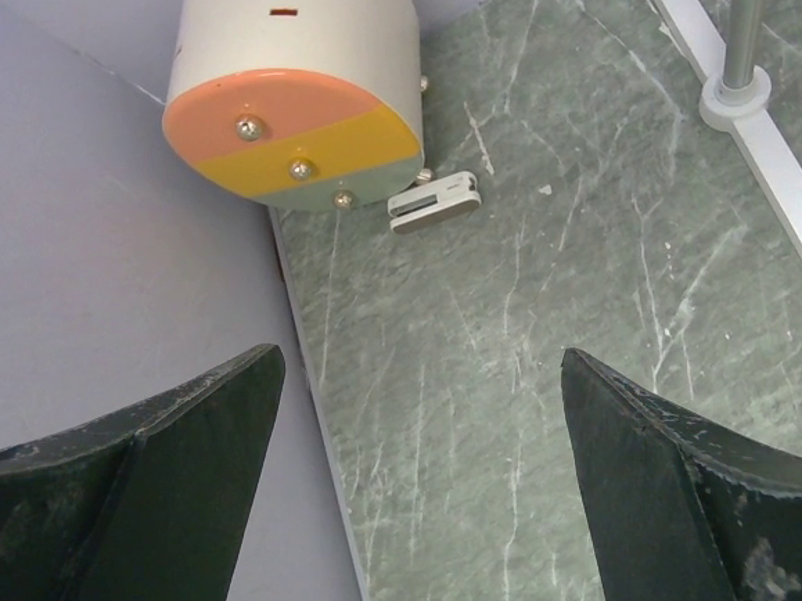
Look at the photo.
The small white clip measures 4.2 centimetres across.
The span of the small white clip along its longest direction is 10.1 centimetres.
